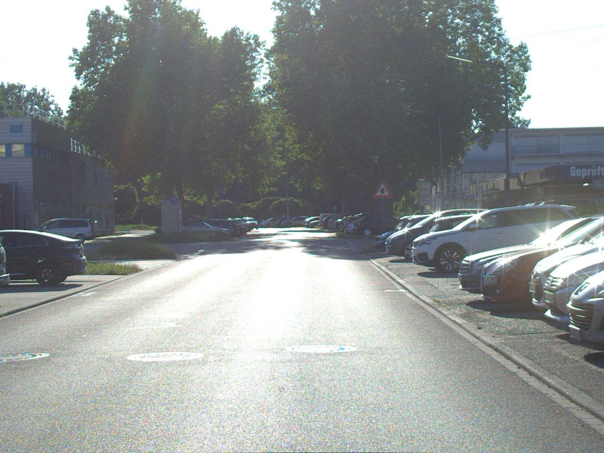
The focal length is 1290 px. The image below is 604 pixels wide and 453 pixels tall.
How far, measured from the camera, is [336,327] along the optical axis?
18956mm

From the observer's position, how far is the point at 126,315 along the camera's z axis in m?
22.0

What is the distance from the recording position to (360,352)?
15.1m

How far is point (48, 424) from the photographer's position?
32.0ft

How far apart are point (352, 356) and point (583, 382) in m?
3.74

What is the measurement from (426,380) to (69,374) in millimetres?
3686

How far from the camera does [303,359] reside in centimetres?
1431

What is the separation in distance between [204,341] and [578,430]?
7.83 meters

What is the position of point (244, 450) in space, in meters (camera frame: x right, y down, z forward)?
(-0.38, 1.45, 8.44)

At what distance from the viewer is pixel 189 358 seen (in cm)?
1438

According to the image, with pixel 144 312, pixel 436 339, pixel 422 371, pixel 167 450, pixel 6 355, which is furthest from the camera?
pixel 144 312

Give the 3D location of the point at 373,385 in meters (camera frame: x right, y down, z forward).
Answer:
(0.66, 1.47, 12.08)

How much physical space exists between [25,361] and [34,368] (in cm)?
77

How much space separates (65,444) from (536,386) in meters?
5.07

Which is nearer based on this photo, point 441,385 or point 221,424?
point 221,424

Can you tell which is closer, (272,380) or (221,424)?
(221,424)

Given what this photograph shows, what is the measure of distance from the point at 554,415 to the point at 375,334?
7647 millimetres

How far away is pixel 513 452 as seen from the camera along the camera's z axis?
8415 millimetres

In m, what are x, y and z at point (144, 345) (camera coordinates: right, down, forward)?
(-1.97, 1.48, 16.19)

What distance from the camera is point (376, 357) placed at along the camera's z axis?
14677 mm

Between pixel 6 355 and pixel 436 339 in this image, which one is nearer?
pixel 6 355

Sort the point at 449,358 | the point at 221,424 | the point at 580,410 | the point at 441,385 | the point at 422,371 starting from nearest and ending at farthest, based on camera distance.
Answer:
the point at 221,424, the point at 580,410, the point at 441,385, the point at 422,371, the point at 449,358

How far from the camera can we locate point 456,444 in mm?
8814
